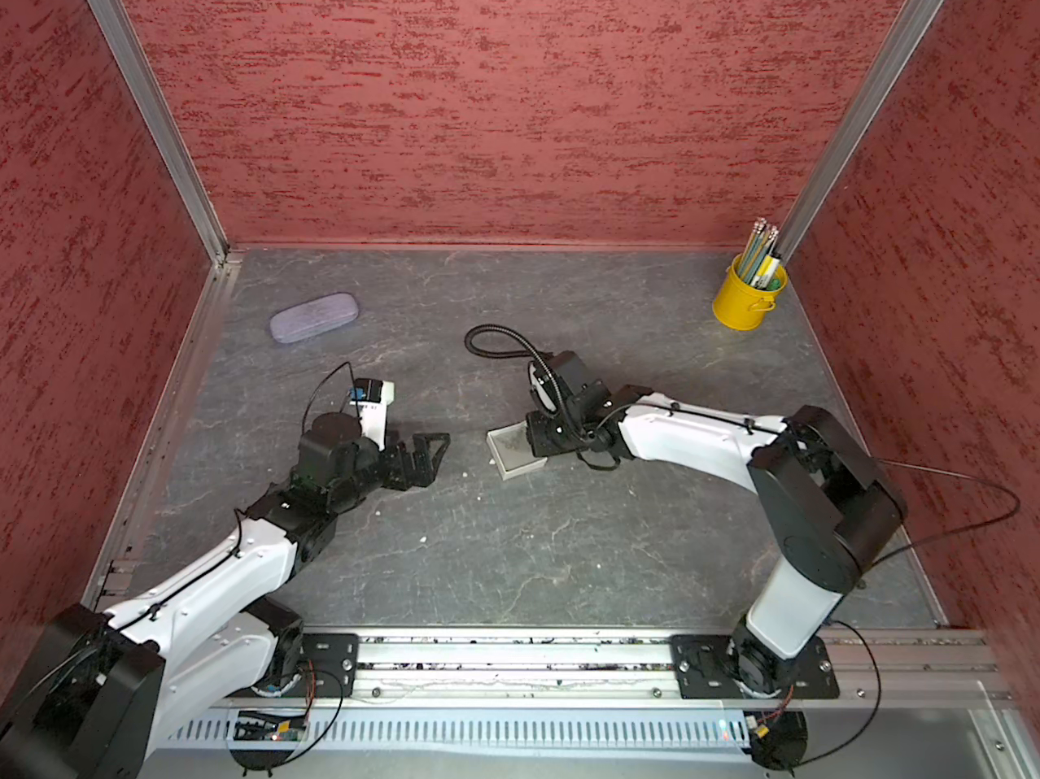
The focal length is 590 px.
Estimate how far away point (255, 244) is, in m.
1.267
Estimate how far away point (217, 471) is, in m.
0.923
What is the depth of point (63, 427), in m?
0.803
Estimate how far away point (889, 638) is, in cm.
79.0
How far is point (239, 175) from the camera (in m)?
1.130
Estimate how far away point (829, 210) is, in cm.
112.4
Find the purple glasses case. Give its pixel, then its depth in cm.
(309, 317), 107.8 cm
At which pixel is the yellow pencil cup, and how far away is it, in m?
(736, 304), 1.055 m
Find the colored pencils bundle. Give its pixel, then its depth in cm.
(759, 267), 105.0 cm
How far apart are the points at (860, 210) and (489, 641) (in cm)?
93.4
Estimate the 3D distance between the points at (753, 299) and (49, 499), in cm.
112.0
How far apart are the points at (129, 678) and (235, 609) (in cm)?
13.1
